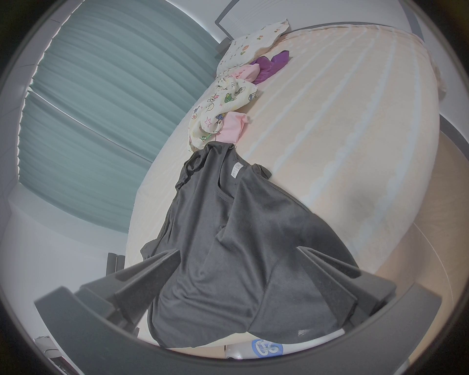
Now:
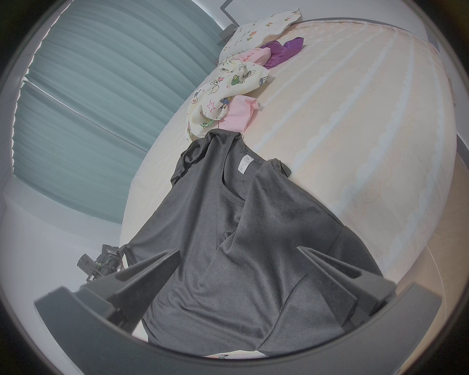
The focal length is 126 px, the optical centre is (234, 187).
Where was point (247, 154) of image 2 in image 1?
[238, 162]
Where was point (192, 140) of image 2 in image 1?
[193, 151]
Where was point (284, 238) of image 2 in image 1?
[265, 226]
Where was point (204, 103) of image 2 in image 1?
[202, 119]
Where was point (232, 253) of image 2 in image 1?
[224, 240]
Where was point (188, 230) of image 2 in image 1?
[191, 228]
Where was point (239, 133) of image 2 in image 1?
[232, 144]
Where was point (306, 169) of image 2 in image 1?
[283, 170]
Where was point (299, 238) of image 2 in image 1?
[276, 225]
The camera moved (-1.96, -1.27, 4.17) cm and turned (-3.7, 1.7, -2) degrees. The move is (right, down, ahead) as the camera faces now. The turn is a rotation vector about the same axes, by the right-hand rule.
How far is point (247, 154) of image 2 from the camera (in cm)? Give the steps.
Same point in image 1: (238, 162)
Lens distortion: small
Without the rotation = (238, 162) rotated by (3.7, -1.7, 2) degrees = (235, 154)
Shift in x = 235 - 247 = -12 px
Pixels from centre = 235 - 234 = 1 px
Depth = (focal length * move right - pixels from centre * move ahead) / shift = (126 * (-1.96) - 1 * 4.17) / (-12) = (-246.96 - 4.17) / (-12) = -251.13 / (-12) = 20.9 cm
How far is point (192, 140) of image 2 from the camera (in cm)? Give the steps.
Same point in image 1: (193, 151)
Lens distortion: small
Without the rotation = (193, 151) rotated by (3.7, -1.7, 2) degrees = (189, 140)
Shift in x = 189 - 192 = -3 px, too small to triangulate
Depth ~ 32.0 cm
